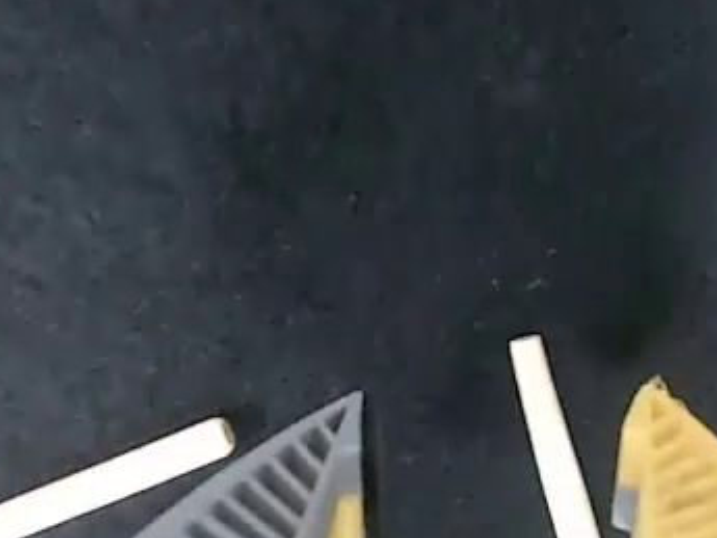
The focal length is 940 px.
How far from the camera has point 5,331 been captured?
0.470 ft

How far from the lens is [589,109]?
0.131m

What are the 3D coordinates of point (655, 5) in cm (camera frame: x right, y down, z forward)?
(4.1, -3.6, 12.8)

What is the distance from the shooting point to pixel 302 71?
13.3 cm

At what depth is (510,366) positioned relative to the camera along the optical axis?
14.0 cm

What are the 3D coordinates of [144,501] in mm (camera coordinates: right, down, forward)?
(-33, 36, 149)

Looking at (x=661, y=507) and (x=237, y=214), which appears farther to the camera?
(x=237, y=214)

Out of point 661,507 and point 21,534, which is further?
point 21,534

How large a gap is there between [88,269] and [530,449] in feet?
0.234

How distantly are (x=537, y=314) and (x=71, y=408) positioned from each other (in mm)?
72

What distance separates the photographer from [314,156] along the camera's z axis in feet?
0.443

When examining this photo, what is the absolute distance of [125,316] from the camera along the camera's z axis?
0.467 feet

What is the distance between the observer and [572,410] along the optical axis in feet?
0.464

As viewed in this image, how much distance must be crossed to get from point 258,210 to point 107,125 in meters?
0.024

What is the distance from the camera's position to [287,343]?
14.1cm

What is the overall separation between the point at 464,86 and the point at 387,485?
0.202 feet

